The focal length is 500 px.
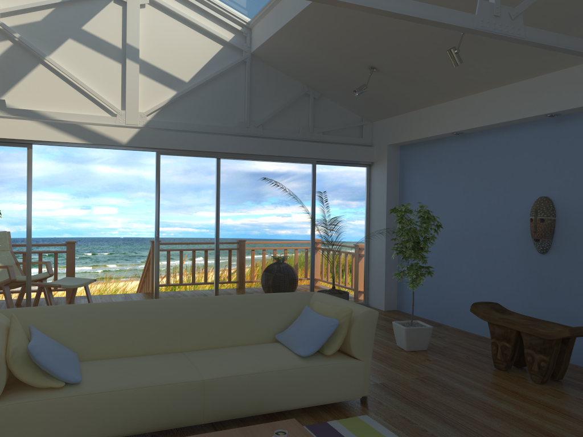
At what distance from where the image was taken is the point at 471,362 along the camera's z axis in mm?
4436

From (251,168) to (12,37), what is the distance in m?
2.90

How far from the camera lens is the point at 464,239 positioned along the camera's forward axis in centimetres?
564

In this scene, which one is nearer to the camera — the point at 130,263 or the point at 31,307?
the point at 31,307

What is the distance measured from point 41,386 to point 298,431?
1.34 meters

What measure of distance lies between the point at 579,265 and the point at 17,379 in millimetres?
4347

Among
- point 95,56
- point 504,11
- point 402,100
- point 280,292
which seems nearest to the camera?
point 504,11

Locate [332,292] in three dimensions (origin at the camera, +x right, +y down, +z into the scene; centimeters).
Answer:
(47, 85, 581)

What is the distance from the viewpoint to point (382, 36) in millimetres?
4829

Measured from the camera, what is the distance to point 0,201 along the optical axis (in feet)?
17.2

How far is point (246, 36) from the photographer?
6.21 metres

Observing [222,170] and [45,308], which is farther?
[222,170]

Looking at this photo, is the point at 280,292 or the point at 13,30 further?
the point at 280,292

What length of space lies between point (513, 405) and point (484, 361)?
1.05 m

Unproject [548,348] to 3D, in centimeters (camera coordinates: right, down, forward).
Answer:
(194, 98, 381)

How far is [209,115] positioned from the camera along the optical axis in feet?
20.0

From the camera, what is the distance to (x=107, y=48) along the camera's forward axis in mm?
5613

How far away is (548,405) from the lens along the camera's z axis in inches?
136

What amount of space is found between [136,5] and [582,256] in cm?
522

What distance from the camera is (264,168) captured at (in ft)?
20.9

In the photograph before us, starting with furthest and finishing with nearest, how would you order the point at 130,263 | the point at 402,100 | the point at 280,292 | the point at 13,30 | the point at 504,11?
the point at 130,263
the point at 280,292
the point at 402,100
the point at 13,30
the point at 504,11

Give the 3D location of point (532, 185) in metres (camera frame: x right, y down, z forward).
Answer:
(2.31, -0.32, 4.83)

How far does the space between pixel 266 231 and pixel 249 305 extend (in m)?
2.68
